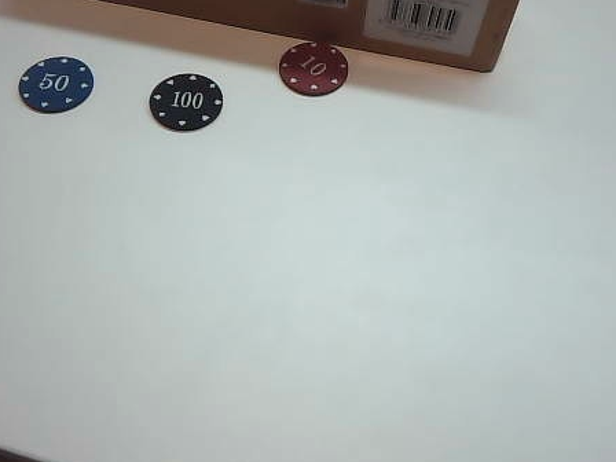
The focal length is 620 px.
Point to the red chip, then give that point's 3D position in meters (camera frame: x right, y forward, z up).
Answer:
(312, 68), at (0.003, 0.346, 0.090)

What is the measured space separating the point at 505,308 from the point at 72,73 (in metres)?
0.253

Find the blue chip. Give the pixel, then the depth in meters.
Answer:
(57, 83), 0.335 meters

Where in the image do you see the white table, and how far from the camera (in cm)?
[429, 307], 27.6 cm

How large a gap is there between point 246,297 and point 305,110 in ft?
0.367

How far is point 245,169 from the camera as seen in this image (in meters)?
0.311

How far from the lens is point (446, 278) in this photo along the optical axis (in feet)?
0.930

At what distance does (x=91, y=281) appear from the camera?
27.7 cm

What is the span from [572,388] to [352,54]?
207 mm

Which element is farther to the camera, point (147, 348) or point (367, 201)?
point (367, 201)

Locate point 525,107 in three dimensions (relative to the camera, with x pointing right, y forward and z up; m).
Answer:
(0.116, 0.338, 0.066)

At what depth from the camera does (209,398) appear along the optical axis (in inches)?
9.92

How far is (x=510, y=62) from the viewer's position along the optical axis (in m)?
0.354

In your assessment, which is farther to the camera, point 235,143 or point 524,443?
point 235,143

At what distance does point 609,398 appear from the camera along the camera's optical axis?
0.845 feet

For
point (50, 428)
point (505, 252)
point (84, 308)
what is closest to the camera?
point (50, 428)

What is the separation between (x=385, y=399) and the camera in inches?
10.00

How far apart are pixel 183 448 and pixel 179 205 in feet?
0.372

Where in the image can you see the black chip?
[187,102]

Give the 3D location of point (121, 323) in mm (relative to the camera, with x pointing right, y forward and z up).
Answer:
(-80, 267, -40)

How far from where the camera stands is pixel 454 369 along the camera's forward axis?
26.2 centimetres
